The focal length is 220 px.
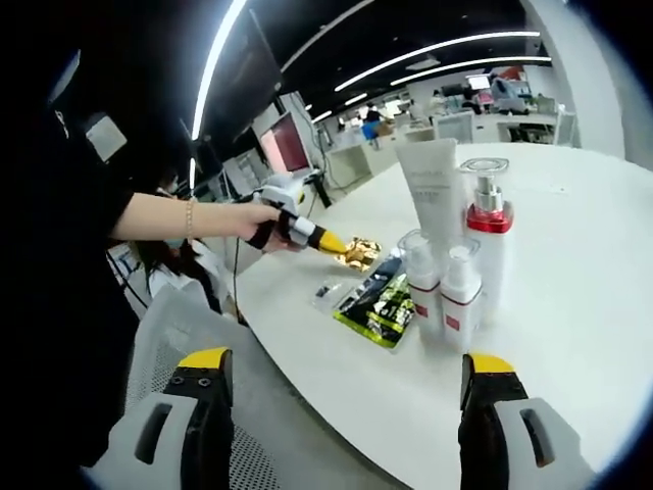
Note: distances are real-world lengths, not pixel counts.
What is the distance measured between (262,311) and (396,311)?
0.834 feet

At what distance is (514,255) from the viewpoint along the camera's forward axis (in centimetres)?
23.9

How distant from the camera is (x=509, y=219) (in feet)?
0.404

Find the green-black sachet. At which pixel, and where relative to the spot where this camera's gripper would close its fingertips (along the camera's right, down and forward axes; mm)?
(380, 304), offset (43, 12, 155)

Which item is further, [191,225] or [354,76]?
[354,76]

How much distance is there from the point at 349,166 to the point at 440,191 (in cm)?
367.5

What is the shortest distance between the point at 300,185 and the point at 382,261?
0.683 ft

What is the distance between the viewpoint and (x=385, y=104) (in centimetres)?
417.3

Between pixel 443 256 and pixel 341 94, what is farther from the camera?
pixel 341 94

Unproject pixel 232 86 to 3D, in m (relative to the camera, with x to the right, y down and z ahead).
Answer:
(-0.433, -0.677, 0.587)

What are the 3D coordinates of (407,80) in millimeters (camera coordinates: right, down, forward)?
(1600, -4123, 3670)

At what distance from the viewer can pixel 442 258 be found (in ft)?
0.479

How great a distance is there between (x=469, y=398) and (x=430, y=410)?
12.2 cm

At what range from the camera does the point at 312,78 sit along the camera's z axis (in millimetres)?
3489

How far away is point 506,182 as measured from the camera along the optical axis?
411 mm

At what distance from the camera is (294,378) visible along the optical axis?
0.235 metres

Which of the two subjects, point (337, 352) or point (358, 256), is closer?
point (337, 352)

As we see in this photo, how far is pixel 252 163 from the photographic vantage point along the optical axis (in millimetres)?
4281
